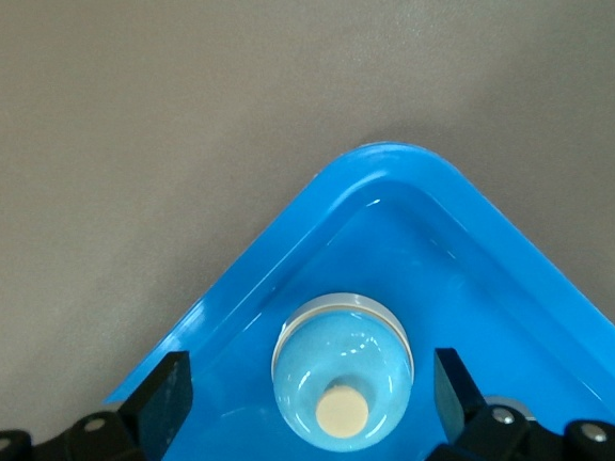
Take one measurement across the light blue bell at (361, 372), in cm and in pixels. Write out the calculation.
Physical size ≈ 5.9 cm
Opposite edges: (271, 372), (413, 372)
Size in the image = 413 - 271 = 142 px
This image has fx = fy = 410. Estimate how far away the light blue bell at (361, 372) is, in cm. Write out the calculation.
Depth = focal length · physical size / size in the image = 410 · 5.9 / 142 = 17.0 cm
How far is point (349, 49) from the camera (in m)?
0.182
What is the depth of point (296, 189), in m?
0.189
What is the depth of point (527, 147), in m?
0.185
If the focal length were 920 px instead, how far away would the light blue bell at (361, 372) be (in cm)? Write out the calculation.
Depth = focal length · physical size / size in the image = 920 · 5.9 / 142 = 38.2 cm
